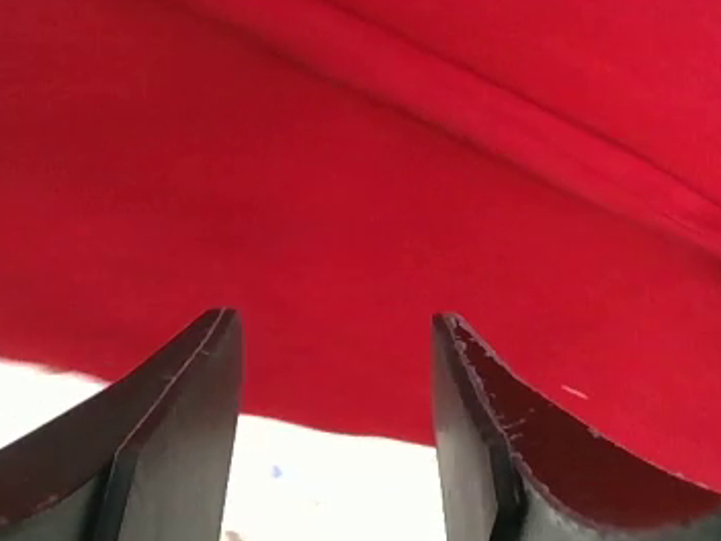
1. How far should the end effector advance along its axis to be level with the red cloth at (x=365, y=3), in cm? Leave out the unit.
9.0
